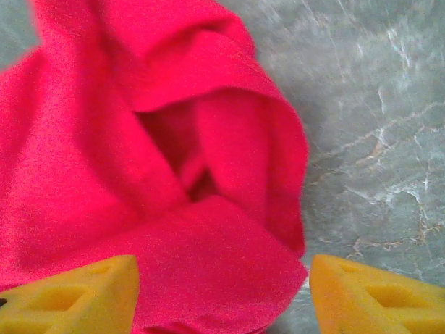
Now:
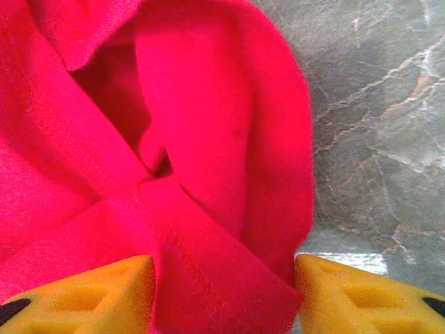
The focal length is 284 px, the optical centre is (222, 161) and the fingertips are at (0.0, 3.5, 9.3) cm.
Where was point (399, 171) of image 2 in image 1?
[360, 202]
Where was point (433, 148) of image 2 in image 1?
[382, 189]
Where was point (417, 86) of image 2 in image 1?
[375, 149]
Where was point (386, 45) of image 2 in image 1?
[358, 121]
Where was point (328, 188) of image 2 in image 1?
[313, 210]
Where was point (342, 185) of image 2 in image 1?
[323, 209]
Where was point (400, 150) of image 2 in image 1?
[362, 189]
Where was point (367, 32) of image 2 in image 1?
[347, 111]
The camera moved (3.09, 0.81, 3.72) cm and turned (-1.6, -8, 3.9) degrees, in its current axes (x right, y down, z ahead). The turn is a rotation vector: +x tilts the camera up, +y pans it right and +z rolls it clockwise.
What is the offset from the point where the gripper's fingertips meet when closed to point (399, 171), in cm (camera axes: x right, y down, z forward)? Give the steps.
Match in image 1: (360, 202)
Lens distortion: small
Without the rotation = (360, 202) rotated by (1.6, 8, -3.9) degrees = (415, 185)
Disparity in x = 415 - 399 = 16 px
Pixels from centre = 415 - 222 = 193 px
Depth = (focal length · move right - pixels from centre · move ahead) / disparity = (284 · 3.09 - 193 · 3.72) / 16 = (877.56 - 717.96) / 16 = 159.6 / 16 = 10.0 cm
Right of the camera = (x - centre x) · depth / focal length = (399 - 222) · 10.0 / 284 = 6.2 cm
Down from the camera = (y - centre y) · depth / focal length = (171 - 161) · 10.0 / 284 = 0.4 cm
From the fingertips = (right, down, depth) - fingertips = (6.2, 0.4, 10.0) - (0.0, 3.5, 9.3) = (6.2, -3.1, 0.7) cm
If I closed now, would that point be between the fingertips? no
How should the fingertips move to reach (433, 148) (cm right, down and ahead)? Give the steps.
Match in image 1: (382, 189)
Lens distortion: small
Without the rotation = (382, 189) rotated by (1.6, 8, -3.9) degrees = (440, 170)
Disparity in y = 170 - 148 = 22 px
Pixels from centre = 170 - 161 = 9 px
Depth = (focal length · move down - pixels from centre · move ahead) / disparity = (284 · 0.81 - 9 · 3.72) / 22 = (230.04 - 33.48) / 22 = 196.56 / 22 = 8.9 cm
Right of the camera = (x - centre x) · depth / focal length = (433 - 222) · 8.9 / 284 = 6.6 cm
Down from the camera = (y - centre y) · depth / focal length = (148 - 161) · 8.9 / 284 = -0.4 cm
From the fingertips = (right, down, depth) - fingertips = (6.6, -0.4, 8.9) - (0.0, 3.5, 9.3) = (6.6, -3.9, -0.4) cm
If I closed now, would that point be between the fingertips? no
